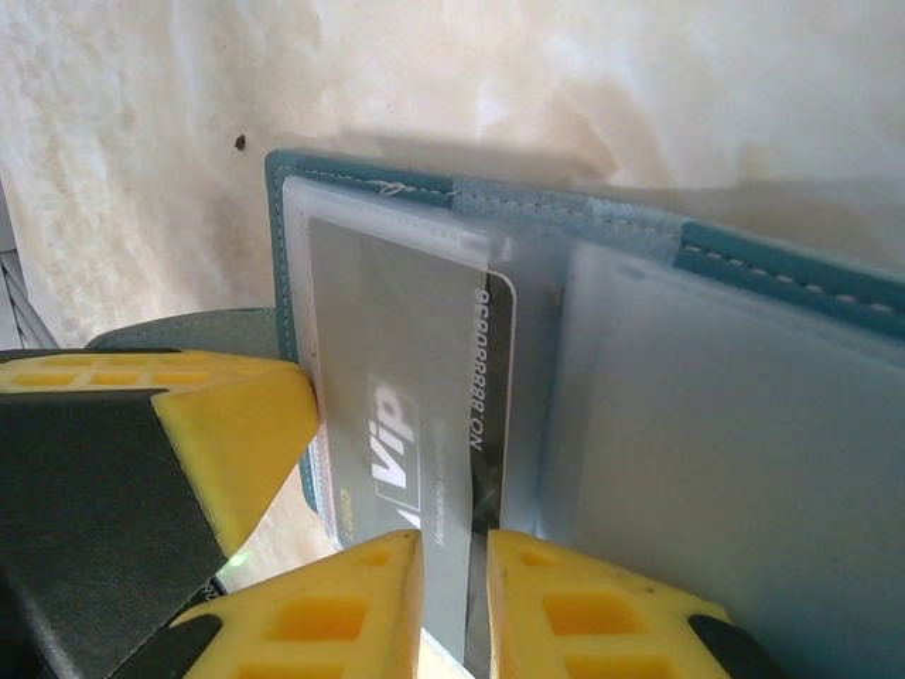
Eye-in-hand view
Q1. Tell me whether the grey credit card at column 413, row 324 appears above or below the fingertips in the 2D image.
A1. above

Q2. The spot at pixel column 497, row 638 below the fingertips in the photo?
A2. yes

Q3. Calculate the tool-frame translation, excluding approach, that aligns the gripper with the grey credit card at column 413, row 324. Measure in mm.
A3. left: 7 millimetres / up: 34 millimetres

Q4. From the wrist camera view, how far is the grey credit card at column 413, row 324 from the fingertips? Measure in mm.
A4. ~40 millimetres

